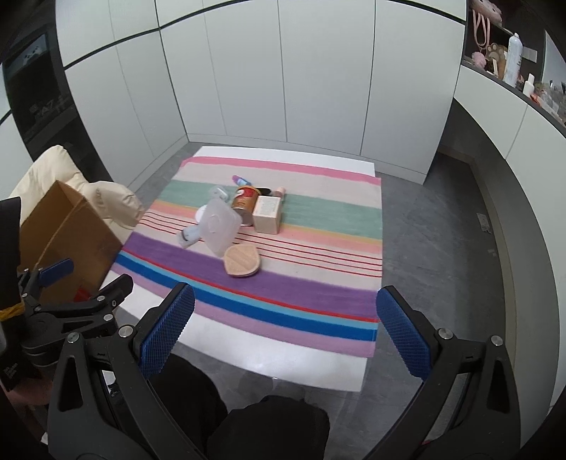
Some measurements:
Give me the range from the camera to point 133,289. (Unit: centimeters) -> Around 34.9cm.
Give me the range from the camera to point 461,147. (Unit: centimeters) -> Around 127.6cm.
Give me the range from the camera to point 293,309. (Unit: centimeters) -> Around 32.5cm.
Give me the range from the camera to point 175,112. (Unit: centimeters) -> Around 139.1cm.
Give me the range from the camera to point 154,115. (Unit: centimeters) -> Around 121.8cm.
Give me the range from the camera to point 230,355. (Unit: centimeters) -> Around 28.0cm.
